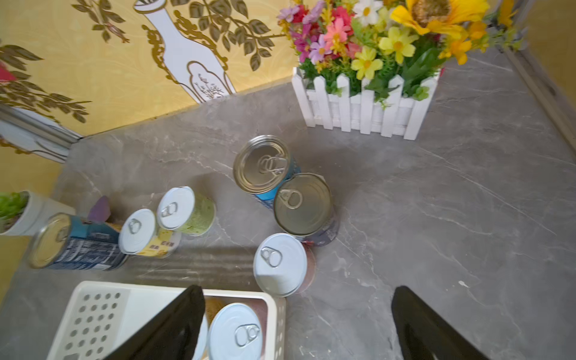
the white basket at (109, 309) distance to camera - 35.2 centimeters
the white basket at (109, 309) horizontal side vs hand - left
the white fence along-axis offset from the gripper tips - 30.6 centimeters
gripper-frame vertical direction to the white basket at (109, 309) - down
